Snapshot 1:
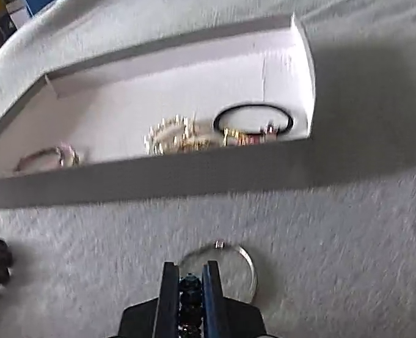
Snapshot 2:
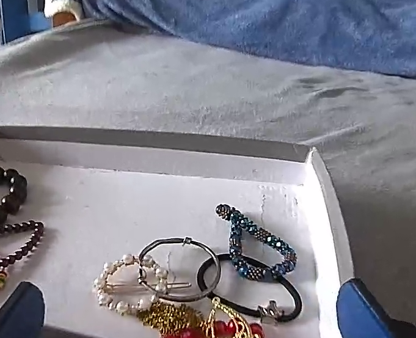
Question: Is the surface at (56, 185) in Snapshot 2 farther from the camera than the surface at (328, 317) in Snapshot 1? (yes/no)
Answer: yes

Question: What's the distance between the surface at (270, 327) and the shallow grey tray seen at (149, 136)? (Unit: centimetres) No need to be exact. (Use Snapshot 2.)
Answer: 18 cm

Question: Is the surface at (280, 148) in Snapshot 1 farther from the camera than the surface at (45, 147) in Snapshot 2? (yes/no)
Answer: no

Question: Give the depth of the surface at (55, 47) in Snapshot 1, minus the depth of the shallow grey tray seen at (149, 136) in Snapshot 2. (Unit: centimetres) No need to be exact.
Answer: 30 cm

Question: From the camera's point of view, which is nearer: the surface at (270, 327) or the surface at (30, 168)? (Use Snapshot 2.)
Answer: the surface at (270, 327)

